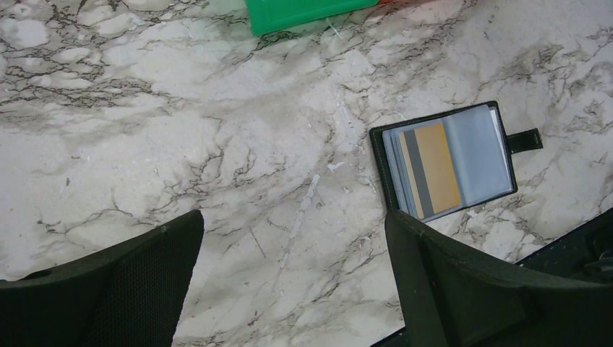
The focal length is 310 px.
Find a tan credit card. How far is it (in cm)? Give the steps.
Pixel: (424, 146)
Endpoints: (420, 128), (440, 211)
Apparent size = sqrt((440 - 420)**2 + (211 - 128)**2) = 85 px
True size ~ 8.5 cm
Depth = focal length * true size / apparent size = 310 * 8.5 / 85 = 31.0 cm
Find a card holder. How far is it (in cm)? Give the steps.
Pixel: (443, 152)
Endpoints: (449, 111), (471, 206)
Apparent size = sqrt((471 - 449)**2 + (206 - 111)**2) = 98 px
True size ~ 10.1 cm
Depth = focal length * true size / apparent size = 310 * 10.1 / 98 = 31.9 cm
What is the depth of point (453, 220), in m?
0.33
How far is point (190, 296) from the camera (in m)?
0.26
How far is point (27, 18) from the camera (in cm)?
23.9
